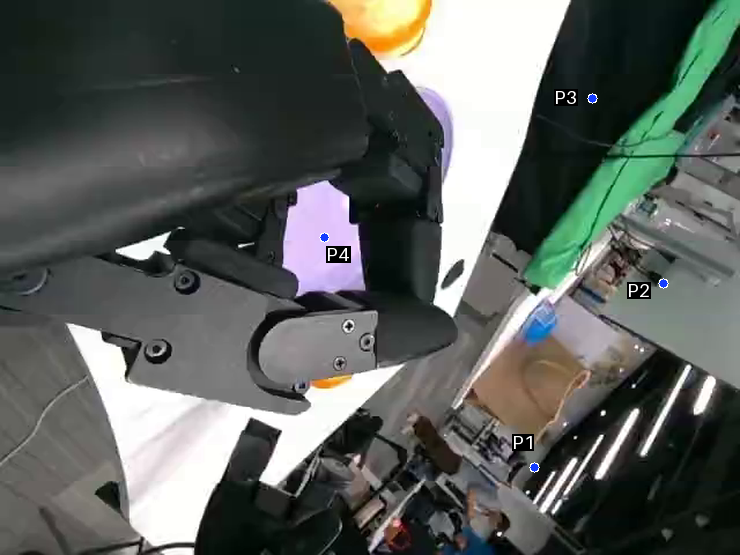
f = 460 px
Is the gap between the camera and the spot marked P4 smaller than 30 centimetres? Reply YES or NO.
NO
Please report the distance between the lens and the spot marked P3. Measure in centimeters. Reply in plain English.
Estimated at 64.8 centimetres.
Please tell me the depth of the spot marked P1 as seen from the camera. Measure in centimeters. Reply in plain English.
About 442.9 centimetres.
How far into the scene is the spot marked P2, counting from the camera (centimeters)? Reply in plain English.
I'd say 114.9 centimetres.
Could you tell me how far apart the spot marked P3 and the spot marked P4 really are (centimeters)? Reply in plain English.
50.3 centimetres
